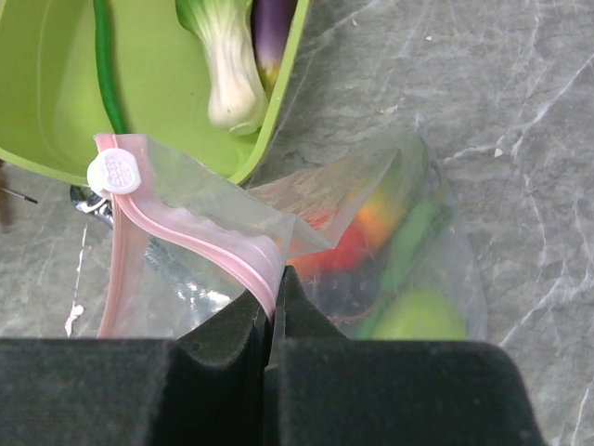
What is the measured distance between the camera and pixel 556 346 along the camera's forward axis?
0.352 m

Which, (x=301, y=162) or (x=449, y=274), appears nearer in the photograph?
(x=449, y=274)

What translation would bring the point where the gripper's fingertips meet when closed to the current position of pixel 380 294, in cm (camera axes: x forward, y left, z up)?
(18.1, -7.5, -4.0)

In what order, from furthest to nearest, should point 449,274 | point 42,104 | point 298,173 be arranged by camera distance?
point 42,104
point 298,173
point 449,274

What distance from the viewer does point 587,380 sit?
0.346 meters

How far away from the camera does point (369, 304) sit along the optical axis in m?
0.325

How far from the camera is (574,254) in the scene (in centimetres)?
36.1

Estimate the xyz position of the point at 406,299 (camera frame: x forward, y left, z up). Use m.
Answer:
(0.334, -0.090, -0.063)

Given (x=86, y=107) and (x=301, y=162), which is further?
(x=86, y=107)

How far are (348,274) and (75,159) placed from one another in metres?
0.308

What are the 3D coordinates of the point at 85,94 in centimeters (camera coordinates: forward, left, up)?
(42.7, 22.7, 13.8)

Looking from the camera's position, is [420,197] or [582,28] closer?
[420,197]

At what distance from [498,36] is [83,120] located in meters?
0.434

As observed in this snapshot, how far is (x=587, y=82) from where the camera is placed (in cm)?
38.2

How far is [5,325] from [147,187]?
0.386 m

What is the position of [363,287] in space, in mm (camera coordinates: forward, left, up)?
(328, -54, -52)

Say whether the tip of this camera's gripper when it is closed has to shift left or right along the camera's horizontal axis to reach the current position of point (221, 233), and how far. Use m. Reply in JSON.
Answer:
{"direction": "left", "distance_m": 0.018}

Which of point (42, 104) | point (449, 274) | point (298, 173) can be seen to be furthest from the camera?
point (42, 104)

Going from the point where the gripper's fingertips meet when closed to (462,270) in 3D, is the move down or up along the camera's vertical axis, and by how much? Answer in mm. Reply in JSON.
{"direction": "down", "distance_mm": 25}

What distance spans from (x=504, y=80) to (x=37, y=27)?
1.534ft

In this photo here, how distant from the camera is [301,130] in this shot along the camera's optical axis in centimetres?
40.3

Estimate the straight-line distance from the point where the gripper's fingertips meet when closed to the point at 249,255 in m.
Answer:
0.025

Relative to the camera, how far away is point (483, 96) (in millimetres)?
390

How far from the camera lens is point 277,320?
0.092 metres

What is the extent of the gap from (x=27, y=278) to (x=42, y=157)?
12.5 centimetres

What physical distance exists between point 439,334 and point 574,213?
6.74 inches

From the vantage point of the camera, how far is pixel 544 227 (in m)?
0.367
